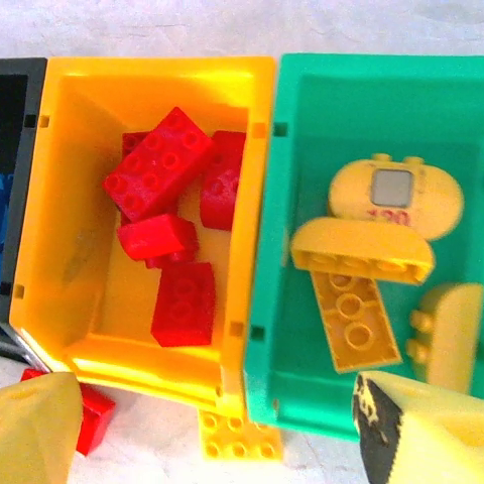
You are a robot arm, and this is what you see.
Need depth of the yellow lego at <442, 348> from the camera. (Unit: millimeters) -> ~192mm.
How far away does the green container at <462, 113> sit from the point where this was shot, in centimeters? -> ~18.1cm.
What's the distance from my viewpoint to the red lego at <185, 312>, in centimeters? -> ~23.1cm.
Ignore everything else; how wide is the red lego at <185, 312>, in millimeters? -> ~34mm.
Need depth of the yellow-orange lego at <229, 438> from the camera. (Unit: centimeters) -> ~22.9cm.
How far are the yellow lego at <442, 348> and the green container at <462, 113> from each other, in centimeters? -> ~11.2cm.
